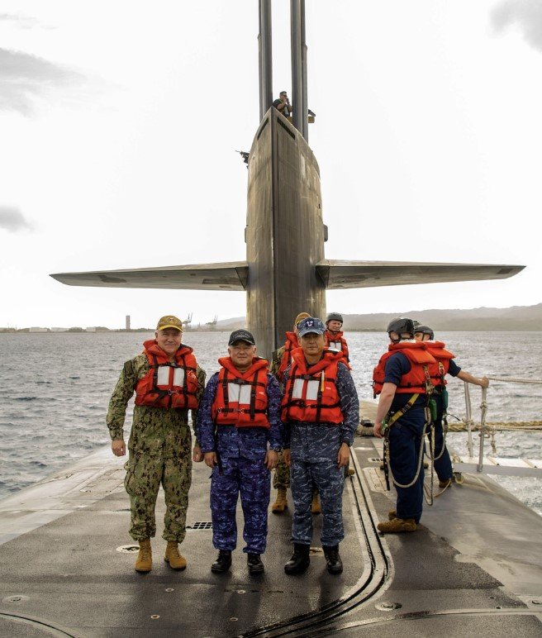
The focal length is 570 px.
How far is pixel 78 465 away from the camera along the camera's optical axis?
11477 mm

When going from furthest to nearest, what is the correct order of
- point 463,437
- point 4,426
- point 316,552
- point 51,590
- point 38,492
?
point 4,426
point 463,437
point 38,492
point 316,552
point 51,590

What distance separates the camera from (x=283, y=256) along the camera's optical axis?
10.5 meters

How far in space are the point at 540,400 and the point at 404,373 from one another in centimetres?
2811

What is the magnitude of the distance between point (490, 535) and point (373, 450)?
3970 millimetres

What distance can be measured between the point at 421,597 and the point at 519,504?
11.9 ft

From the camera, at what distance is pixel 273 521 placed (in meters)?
5.89

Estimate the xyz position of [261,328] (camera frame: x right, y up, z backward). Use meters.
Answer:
(-0.18, -0.18, -11.03)

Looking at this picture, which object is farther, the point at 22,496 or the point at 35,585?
the point at 22,496

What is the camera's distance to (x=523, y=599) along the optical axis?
3.84 meters

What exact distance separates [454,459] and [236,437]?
5283mm

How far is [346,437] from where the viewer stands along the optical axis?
4.64 m

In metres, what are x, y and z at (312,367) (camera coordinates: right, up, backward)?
(0.35, -0.40, -4.71)

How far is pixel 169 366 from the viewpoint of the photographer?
4.67 meters

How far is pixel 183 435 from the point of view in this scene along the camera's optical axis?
475cm

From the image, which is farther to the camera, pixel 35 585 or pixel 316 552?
pixel 316 552

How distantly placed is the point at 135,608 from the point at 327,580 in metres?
1.42

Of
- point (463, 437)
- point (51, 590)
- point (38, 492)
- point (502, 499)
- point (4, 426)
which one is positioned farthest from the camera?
point (4, 426)

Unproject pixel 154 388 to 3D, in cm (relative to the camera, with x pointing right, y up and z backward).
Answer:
(-94, -56, -457)

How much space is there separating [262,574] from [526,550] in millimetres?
2369

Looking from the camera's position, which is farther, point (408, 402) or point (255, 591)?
point (408, 402)

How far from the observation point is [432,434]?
586 cm

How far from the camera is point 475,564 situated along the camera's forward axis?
15.0ft
